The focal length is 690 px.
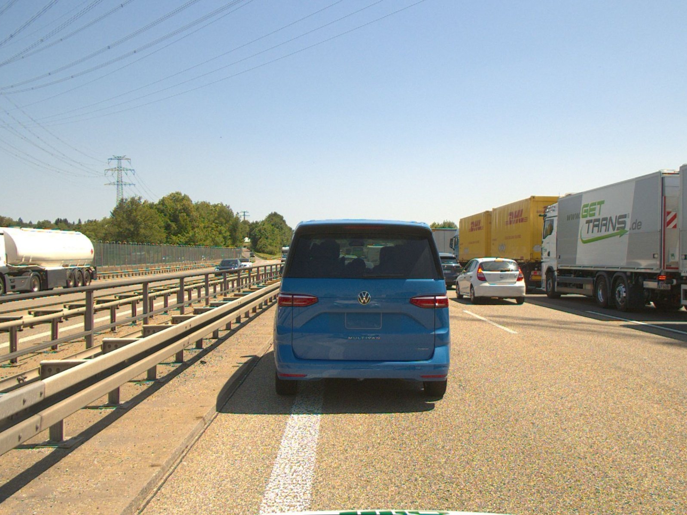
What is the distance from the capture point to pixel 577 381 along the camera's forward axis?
27.8 ft

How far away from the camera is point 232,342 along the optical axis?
1149cm

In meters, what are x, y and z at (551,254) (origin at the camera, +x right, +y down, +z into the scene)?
(8.04, -0.12, 26.62)

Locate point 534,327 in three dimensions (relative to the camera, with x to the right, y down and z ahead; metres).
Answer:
(4.19, 1.47, 15.15)

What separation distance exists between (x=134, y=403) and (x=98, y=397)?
5.46 ft

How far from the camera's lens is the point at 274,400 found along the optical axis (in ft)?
24.0

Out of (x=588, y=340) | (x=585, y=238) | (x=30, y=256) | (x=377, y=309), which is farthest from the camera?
(x=30, y=256)

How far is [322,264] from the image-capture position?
23.8 feet

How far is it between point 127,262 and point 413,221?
7472cm

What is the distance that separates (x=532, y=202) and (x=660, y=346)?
18.8 m

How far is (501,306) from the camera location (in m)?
21.5

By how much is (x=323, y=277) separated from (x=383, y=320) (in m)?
0.73

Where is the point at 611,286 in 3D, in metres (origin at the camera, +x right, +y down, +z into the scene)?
(8.14, 0.85, 20.89)

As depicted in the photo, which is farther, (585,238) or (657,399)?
(585,238)

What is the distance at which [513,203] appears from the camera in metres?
32.9

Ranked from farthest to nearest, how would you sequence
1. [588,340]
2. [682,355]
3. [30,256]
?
[30,256]
[588,340]
[682,355]

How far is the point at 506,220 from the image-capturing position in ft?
112

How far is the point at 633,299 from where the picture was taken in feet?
64.5

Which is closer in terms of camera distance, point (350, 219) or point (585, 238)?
point (350, 219)

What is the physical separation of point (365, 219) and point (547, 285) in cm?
2111

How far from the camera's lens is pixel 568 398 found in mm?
7481

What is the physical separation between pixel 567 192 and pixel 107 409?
2234 centimetres

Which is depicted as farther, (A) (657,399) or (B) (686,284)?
(B) (686,284)
